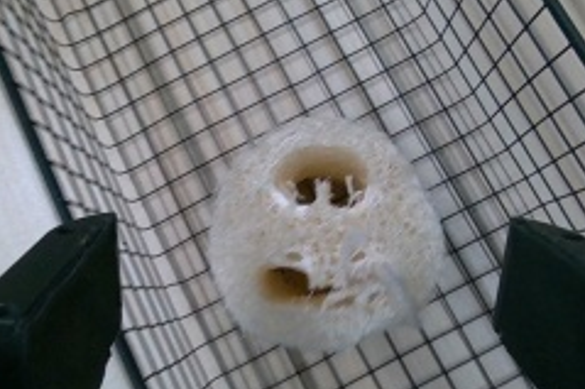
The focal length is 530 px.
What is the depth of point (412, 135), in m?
0.218
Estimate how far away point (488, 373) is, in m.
0.202
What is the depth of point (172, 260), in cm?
22.0
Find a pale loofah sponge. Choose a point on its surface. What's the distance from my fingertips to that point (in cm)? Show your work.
Where the fingertips would meet: at (298, 236), depth ≈ 11.2 cm
Pale loofah sponge: at (326, 243), depth ≈ 13.5 cm
Forward = object depth - fingertip depth = 13.5 - 11.2 = 2.3 cm
Right of the fingertips ≈ 0.9 cm
Down from the fingertips ≈ 0.3 cm
Distance = √(forward² + right² + down²) = √(2.3² + 0.9² + 0.3²) = 2.5 cm
